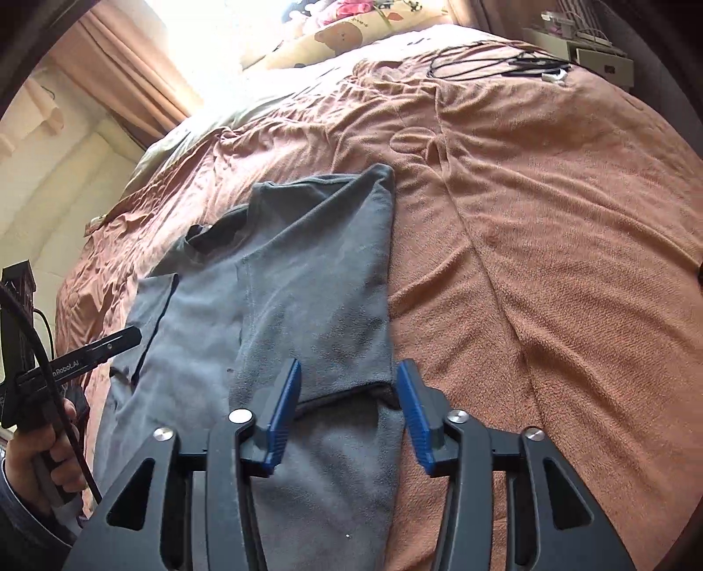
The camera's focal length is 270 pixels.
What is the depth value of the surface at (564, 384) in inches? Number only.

4.9

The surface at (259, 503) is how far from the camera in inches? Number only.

6.2

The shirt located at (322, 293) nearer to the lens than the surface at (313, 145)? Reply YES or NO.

YES

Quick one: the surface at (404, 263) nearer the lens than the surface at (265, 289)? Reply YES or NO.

YES

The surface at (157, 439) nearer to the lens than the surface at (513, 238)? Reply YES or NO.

YES

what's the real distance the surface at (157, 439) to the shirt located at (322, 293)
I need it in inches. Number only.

7.1

